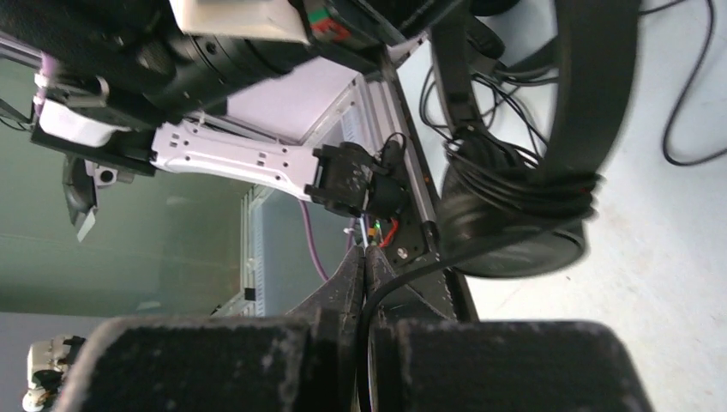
Quick one: the earcup at <514, 232> or the spot at pixel <458, 275>, which is farther out from the camera?
a: the earcup at <514, 232>
b: the spot at pixel <458, 275>
b: the spot at pixel <458, 275>
hey which is further back, the spot at pixel <321, 306> or the spot at pixel <511, 254>
a: the spot at pixel <511, 254>
b: the spot at pixel <321, 306>
a: the spot at pixel <511, 254>
How far is the spot at pixel <208, 53> from where the picture was taken?
a: 11 centimetres
b: 17 centimetres
c: 29 centimetres
b: 17 centimetres
What's the 3D distance the spot at pixel <659, 385> to the earcup at <514, 232>?
a: 89 centimetres
b: 46 centimetres
c: 24 centimetres
c: 24 centimetres
